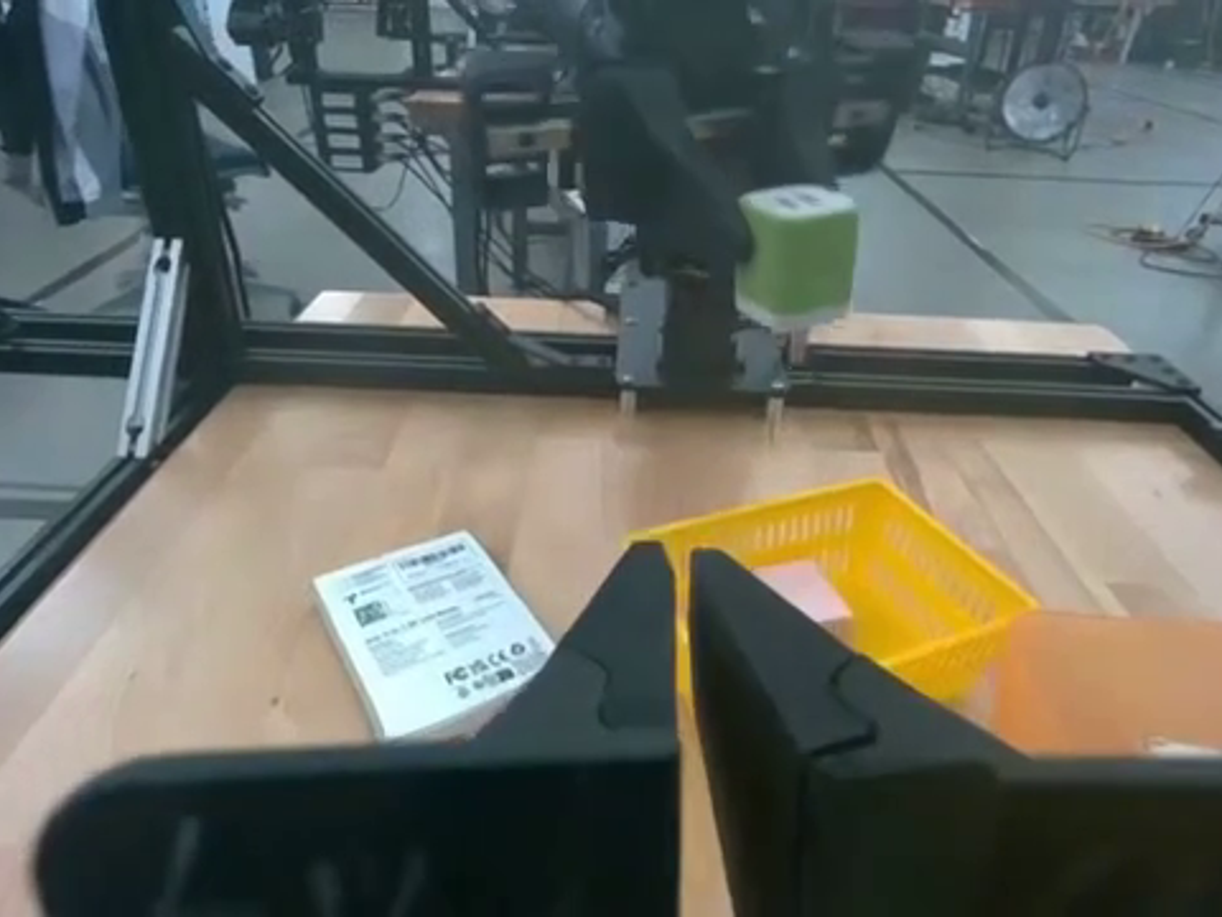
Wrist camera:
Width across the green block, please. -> Roughly 1.3 inches
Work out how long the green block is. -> Roughly 1.9 inches
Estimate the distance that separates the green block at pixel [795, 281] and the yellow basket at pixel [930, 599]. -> Roughly 8.2 inches
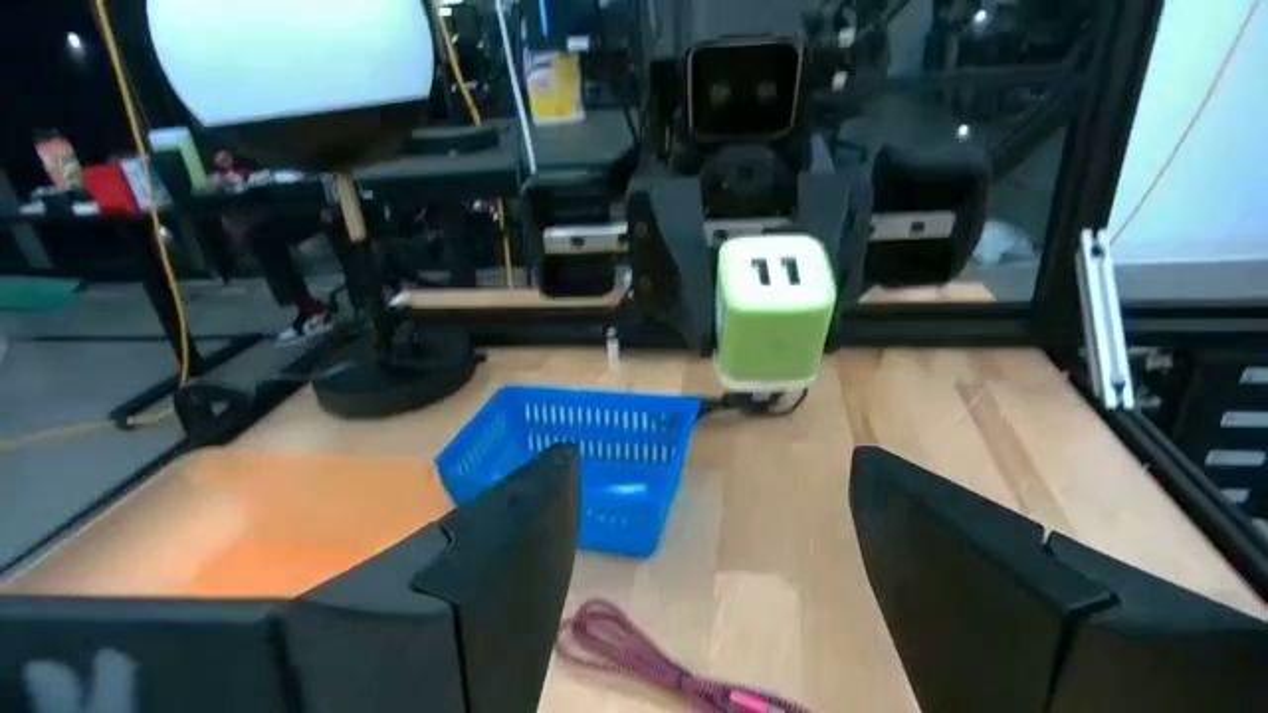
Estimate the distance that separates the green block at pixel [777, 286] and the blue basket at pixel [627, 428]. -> Roughly 11.3 inches
